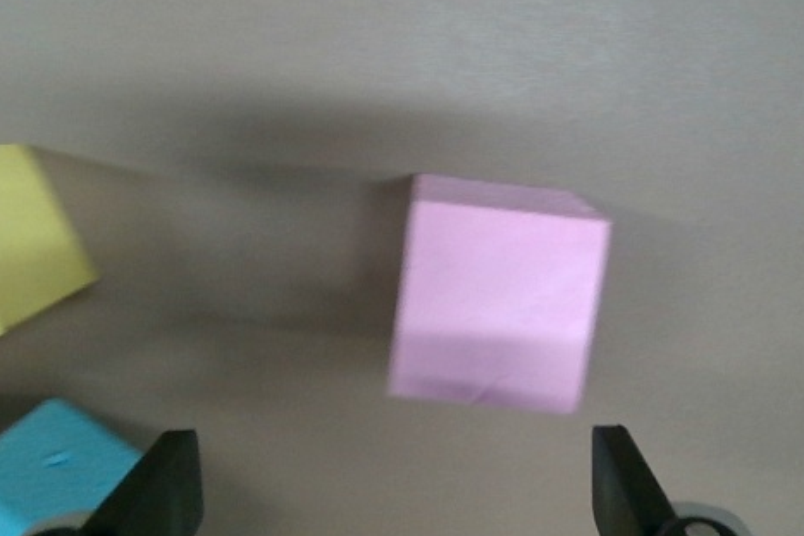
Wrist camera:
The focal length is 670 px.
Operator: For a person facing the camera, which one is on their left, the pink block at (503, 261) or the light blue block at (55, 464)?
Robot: The pink block.
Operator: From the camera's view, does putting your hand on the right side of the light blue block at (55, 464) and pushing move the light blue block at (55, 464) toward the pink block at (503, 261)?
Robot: No.
